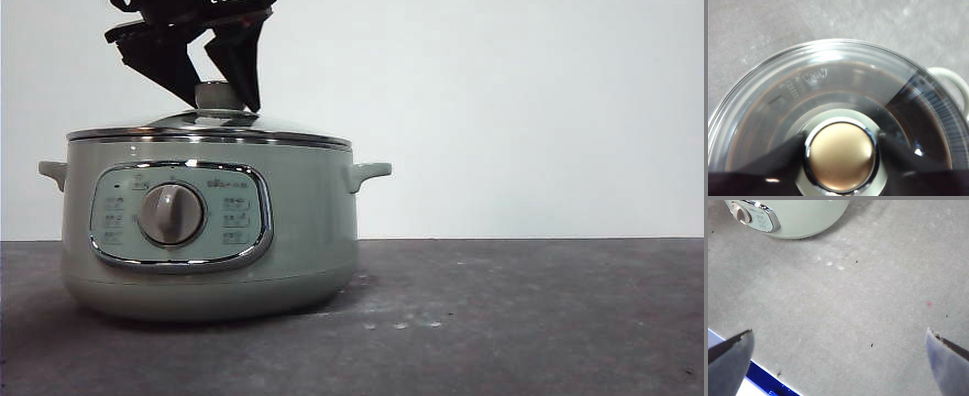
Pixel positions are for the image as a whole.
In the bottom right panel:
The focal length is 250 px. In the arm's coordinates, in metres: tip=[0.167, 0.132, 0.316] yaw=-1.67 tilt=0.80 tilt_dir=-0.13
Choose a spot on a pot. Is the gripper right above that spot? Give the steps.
Pot: at (802, 212)
Spot straight below the gripper: (836, 381)
Gap right in the image ≈ -0.066 m
Gap up in the image ≈ 0.260 m
Image right, in the arm's axes = (cos(yaw), sin(yaw)) = (cos(-1.67), sin(-1.67)) = (-0.099, -0.995)
Image up, in the arm's axes = (-sin(yaw), cos(yaw)) = (0.995, -0.099)
Move = gap right × image right + gap up × image up = -0.066 × (-0.099, -0.995) + 0.260 × (0.995, -0.099) = (0.265, 0.040) m
New position = tip + move = (0.167, 0.132) + (0.265, 0.040) = (0.432, 0.172) m
Length of the move = √(0.265² + 0.040²) = 0.268 m
Lined up (within 0.02 m)? 0.268 ≥ 0.02, so no
